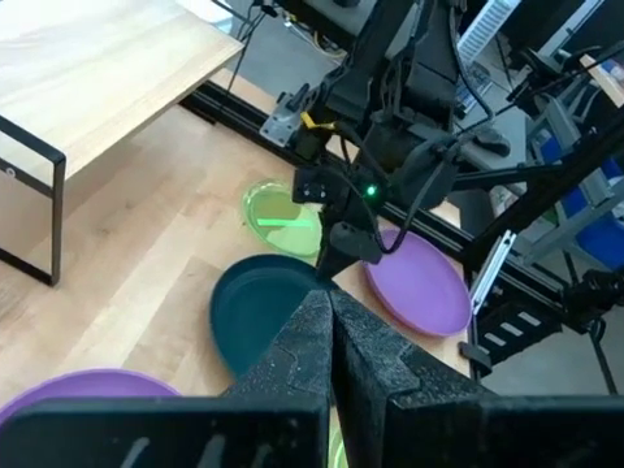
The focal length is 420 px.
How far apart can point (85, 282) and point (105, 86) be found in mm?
198

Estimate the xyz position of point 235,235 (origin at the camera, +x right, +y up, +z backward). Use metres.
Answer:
(-0.103, -0.003, -0.563)

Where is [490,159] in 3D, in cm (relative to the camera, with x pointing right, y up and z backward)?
(41.5, 17.4, -99.8)

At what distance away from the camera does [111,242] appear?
465mm

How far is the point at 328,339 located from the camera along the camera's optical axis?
0.251ft

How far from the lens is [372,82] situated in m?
0.647

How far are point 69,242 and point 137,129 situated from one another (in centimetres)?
15.2

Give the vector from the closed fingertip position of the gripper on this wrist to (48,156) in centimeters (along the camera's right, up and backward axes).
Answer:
(-18.6, 7.3, -17.0)

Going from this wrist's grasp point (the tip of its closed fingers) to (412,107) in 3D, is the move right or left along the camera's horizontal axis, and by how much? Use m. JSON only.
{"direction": "right", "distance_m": 0.101}

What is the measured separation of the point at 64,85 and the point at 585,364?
250.8 cm

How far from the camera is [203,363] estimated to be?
1.404ft

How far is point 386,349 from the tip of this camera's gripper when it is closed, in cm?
3.8

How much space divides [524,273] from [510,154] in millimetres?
368

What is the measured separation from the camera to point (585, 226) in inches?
88.23

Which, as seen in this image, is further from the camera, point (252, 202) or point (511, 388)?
point (511, 388)

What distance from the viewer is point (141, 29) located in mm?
499

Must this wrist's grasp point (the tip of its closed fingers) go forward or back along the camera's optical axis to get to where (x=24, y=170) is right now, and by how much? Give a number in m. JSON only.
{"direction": "forward", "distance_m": 0.190}

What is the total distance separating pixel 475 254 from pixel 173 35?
600 millimetres

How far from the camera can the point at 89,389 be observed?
0.345 meters

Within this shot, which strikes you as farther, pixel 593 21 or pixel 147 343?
pixel 593 21

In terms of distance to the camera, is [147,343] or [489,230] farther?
[489,230]

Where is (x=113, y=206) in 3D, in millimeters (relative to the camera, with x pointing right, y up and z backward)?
(-240, 34, -497)

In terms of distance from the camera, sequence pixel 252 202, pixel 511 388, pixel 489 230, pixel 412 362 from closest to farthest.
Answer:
1. pixel 412 362
2. pixel 252 202
3. pixel 489 230
4. pixel 511 388

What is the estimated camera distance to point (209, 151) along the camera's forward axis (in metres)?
0.647

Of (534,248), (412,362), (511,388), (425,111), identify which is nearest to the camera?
(412,362)

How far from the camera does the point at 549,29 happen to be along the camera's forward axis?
12.463 feet

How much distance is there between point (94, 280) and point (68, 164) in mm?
150
